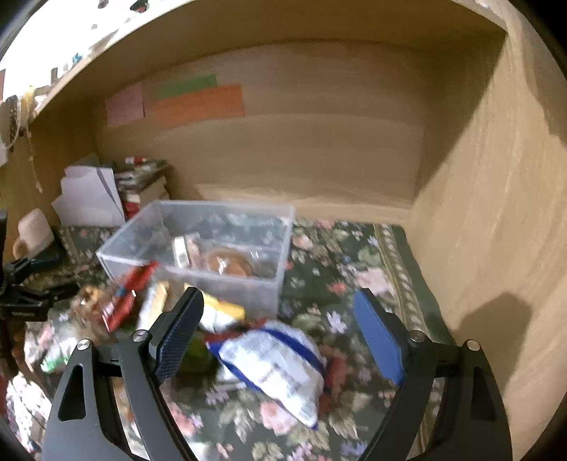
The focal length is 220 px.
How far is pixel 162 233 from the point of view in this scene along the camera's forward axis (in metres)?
0.37

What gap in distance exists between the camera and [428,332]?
19.8cm

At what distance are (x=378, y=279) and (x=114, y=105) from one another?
66.1 centimetres

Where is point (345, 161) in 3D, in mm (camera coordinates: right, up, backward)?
(116, 126, -350)

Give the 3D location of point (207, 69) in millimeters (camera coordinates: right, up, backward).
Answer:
(-126, 296, -295)

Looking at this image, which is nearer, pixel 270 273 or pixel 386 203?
pixel 270 273

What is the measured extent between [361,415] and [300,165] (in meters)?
0.37

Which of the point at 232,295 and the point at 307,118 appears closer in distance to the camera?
the point at 232,295

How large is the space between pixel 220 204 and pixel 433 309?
34.8cm

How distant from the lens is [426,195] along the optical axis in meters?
0.29

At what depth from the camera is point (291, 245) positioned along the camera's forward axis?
358mm

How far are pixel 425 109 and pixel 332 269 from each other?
309 mm

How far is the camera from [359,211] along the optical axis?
395 millimetres

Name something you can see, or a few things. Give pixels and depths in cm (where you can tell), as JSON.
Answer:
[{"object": "white box", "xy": [92, 202], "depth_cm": 34.6}, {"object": "clear bin", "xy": [227, 284]}, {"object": "wooden side wall", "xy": [496, 213]}]

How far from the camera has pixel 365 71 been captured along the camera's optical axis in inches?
9.92

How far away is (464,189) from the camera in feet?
0.60

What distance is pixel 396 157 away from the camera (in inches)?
12.61

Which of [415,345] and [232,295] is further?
[232,295]
